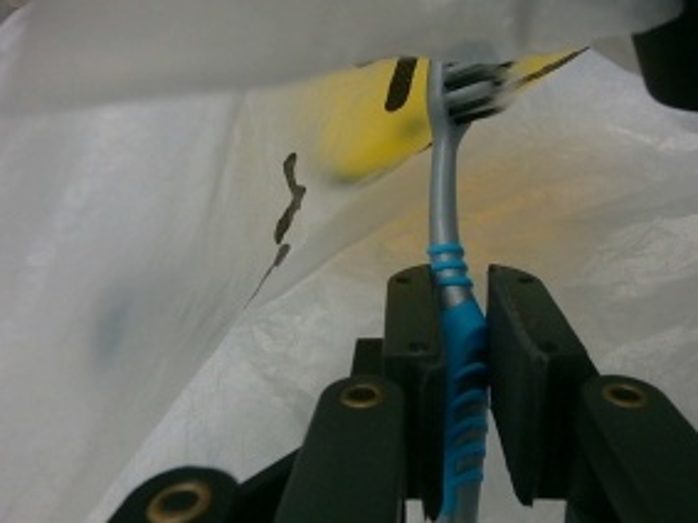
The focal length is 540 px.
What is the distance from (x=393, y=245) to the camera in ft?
0.715

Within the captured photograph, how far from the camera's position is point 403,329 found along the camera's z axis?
0.081 metres

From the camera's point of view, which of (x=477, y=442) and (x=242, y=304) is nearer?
(x=477, y=442)

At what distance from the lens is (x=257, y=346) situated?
199 mm

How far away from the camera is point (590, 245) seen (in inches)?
7.93

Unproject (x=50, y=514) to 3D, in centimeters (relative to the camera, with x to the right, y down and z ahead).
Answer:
(-9.4, 8.1, 18.1)

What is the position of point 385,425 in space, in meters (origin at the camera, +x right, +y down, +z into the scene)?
(0.005, 0.020, 0.063)

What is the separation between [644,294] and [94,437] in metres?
0.201

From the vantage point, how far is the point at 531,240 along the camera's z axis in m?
0.208

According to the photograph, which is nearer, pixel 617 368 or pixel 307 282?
pixel 617 368

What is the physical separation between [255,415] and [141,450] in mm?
38

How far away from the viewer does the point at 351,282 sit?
21.0 centimetres

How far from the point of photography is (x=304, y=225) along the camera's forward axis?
22.8cm

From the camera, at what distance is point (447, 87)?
3.89 inches

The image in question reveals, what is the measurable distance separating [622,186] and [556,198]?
30mm

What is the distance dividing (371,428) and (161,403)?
6.28 inches

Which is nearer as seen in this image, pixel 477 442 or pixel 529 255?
pixel 477 442
